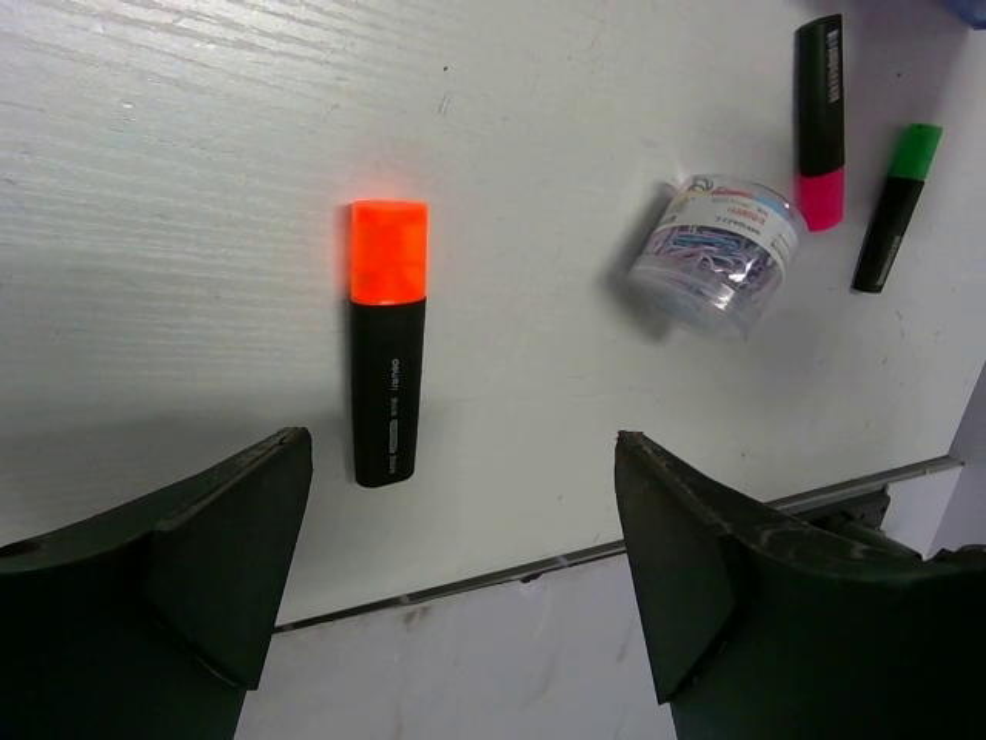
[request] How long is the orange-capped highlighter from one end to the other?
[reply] Approximately 10.5 cm
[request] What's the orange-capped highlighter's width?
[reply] Approximately 2.6 cm
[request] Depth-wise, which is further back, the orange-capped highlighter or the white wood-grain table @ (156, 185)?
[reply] The orange-capped highlighter
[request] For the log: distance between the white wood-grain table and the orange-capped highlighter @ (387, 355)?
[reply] Approximately 8.6 cm
